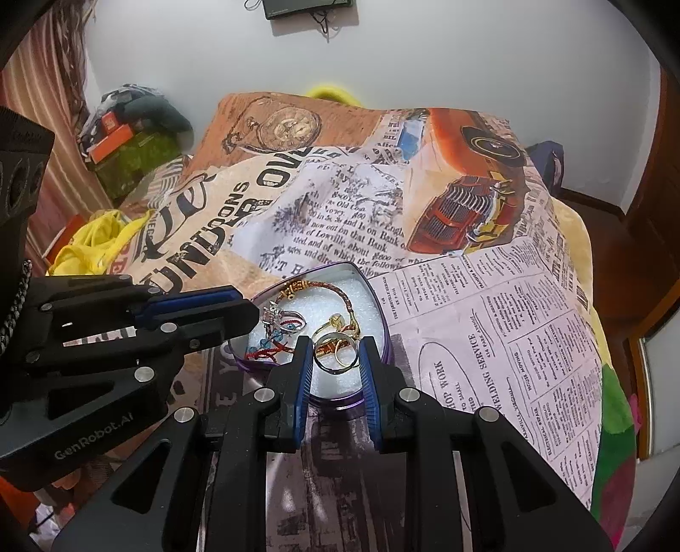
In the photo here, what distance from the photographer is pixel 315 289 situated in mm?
184

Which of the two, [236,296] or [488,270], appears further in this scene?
[488,270]

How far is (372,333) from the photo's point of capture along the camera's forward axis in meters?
0.15

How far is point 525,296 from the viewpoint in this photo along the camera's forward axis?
0.556 feet

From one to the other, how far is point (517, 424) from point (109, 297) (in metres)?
0.23

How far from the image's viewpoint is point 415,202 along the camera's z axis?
0.25 metres

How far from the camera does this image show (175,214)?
296mm

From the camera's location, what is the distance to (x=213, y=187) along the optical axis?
30.4 centimetres

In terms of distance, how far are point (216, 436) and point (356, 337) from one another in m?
0.10

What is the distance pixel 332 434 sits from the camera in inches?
5.20

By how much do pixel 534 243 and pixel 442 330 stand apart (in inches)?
6.35

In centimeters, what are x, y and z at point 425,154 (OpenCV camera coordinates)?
(17.2, -23.1, 42.0)

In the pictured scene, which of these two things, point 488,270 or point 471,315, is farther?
point 488,270

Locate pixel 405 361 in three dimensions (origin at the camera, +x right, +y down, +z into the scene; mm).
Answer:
(48, 52, 159)

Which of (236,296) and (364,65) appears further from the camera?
(364,65)

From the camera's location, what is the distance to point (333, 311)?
17.0cm

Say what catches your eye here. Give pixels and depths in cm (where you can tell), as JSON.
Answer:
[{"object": "purple heart-shaped tin", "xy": [340, 401], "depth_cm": 12.3}, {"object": "silver ring", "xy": [330, 353]}, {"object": "bed", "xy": [488, 323], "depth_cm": 16.3}]

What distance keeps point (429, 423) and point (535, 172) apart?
50.8 cm
